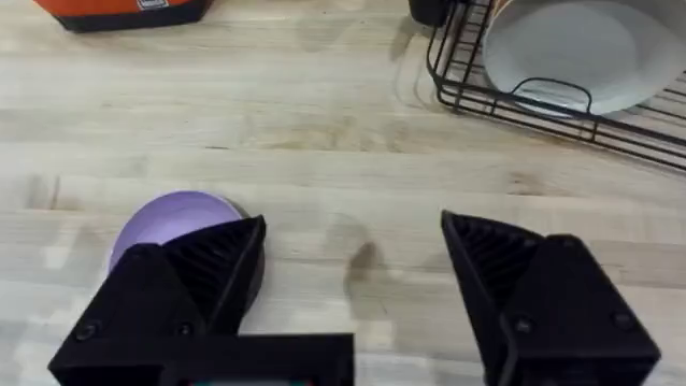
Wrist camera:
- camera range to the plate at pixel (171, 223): 0.482 m
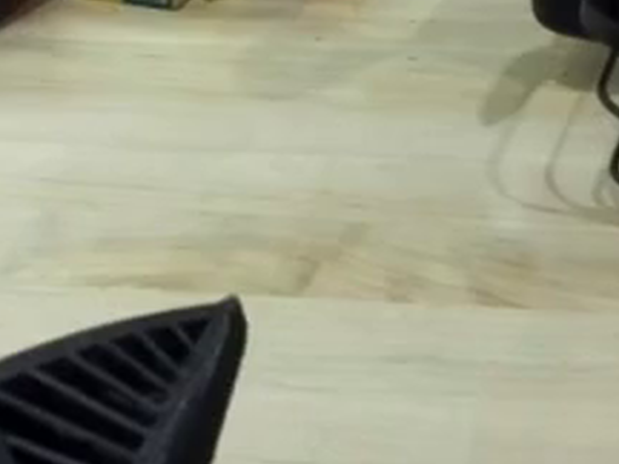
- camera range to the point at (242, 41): 0.564 m
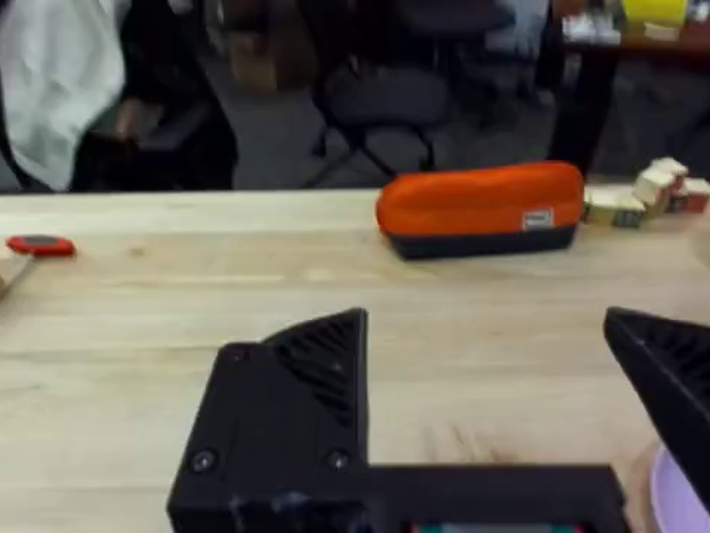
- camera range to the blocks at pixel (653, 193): 0.596 m
